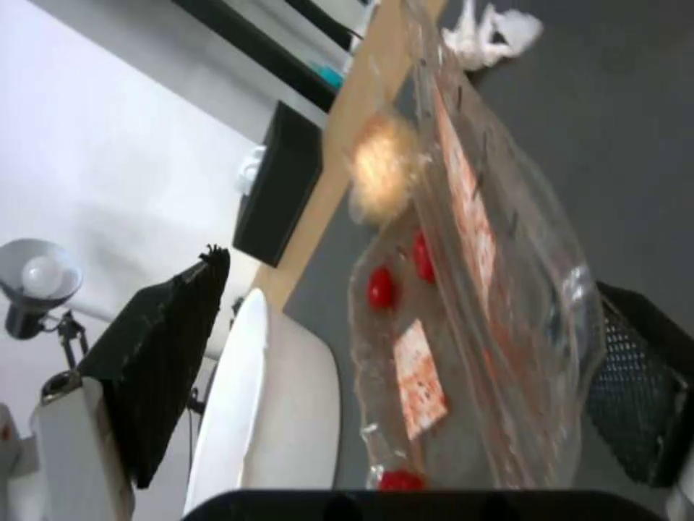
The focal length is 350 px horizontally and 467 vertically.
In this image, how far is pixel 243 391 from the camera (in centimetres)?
45.0

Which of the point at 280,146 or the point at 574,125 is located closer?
the point at 574,125

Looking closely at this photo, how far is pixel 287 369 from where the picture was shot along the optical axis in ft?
0.992

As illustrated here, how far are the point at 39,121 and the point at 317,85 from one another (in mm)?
541

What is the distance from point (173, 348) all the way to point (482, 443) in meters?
0.175

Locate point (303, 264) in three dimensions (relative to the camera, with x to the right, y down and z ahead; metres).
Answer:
(-0.072, 0.008, 0.571)

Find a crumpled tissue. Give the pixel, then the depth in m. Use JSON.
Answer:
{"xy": [492, 33], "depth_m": 0.279}

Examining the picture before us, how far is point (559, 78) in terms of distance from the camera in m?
0.229

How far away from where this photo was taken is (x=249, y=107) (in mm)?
792

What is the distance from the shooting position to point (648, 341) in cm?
7.6

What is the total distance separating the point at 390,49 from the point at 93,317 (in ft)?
2.858

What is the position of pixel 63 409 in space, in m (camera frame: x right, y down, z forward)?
(-0.054, 0.022, 0.065)

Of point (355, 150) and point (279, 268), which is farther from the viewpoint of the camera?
point (279, 268)

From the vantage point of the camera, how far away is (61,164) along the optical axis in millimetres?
687

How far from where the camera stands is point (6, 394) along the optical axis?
2.509ft

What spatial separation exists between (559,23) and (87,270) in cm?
95.7

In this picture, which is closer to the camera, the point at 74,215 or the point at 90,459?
the point at 90,459

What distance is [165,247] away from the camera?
2.644 feet
